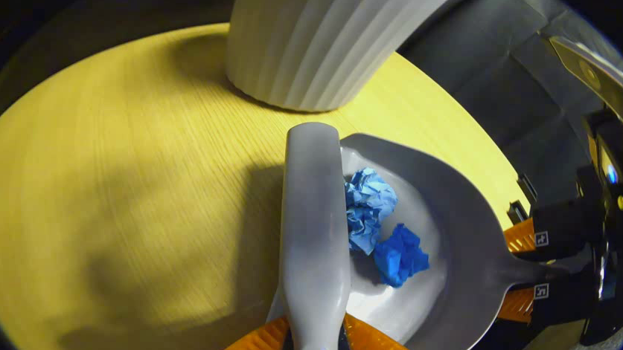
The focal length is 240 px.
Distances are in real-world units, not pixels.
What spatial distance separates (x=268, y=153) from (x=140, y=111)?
177mm

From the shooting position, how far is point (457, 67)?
60.7cm

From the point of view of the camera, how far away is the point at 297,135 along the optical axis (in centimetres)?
15.3

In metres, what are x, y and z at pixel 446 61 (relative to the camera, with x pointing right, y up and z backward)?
(0.438, 0.455, -0.619)

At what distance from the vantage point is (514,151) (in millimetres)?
594

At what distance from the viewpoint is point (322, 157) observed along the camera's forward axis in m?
0.142

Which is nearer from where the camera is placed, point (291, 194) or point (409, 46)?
point (291, 194)

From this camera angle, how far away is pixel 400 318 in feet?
0.524

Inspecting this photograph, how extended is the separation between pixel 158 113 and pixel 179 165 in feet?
0.315

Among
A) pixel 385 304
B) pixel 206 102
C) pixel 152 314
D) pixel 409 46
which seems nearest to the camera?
pixel 152 314

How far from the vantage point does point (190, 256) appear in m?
0.164

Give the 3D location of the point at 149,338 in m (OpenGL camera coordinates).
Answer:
(-0.132, -0.137, -0.110)

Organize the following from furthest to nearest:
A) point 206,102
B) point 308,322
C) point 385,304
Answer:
point 206,102
point 385,304
point 308,322

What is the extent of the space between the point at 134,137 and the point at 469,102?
34.48 inches

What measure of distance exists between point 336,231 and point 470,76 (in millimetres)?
806

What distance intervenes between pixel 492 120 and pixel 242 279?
0.857 metres

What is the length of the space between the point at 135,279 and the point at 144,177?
0.108 meters

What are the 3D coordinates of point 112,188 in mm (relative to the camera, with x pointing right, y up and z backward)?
(-193, -5, -172)

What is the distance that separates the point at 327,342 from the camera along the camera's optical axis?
0.263 ft

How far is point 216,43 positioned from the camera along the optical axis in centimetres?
35.1

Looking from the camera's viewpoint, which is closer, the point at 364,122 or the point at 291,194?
the point at 291,194

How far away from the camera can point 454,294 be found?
173 millimetres

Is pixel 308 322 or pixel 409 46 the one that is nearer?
pixel 308 322
